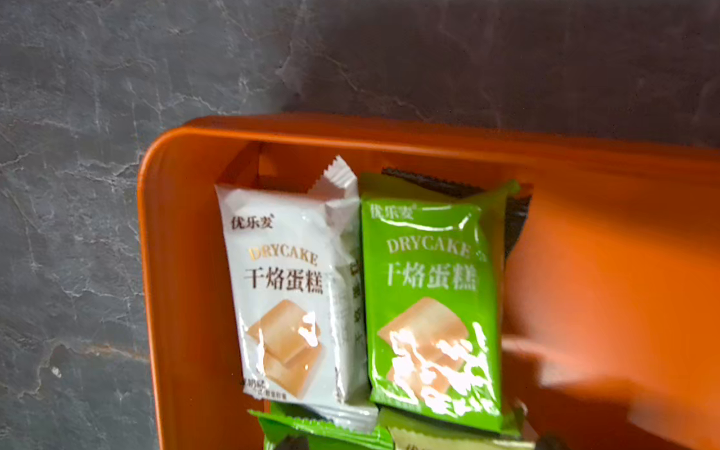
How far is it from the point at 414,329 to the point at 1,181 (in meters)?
0.24

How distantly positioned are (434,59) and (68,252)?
0.22m

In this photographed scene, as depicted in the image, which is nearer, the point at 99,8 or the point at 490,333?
the point at 490,333

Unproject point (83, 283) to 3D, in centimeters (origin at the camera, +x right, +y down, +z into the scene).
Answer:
(-14.3, 2.8, 25.1)

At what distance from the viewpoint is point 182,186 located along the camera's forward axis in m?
0.15

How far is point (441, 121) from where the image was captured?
0.15 m

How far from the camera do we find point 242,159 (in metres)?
0.17

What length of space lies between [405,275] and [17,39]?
8.69 inches

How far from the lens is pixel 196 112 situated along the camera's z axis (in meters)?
0.20

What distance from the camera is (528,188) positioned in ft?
0.47

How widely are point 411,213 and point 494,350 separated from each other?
0.05 m

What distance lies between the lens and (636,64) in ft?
0.40

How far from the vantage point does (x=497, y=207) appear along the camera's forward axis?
12.7 cm

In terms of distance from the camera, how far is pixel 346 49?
0.16 meters

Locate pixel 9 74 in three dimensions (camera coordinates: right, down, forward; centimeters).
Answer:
(-17.0, -6.9, 23.7)

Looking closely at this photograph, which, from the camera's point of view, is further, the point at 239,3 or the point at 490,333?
the point at 239,3

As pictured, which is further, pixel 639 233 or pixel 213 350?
pixel 213 350
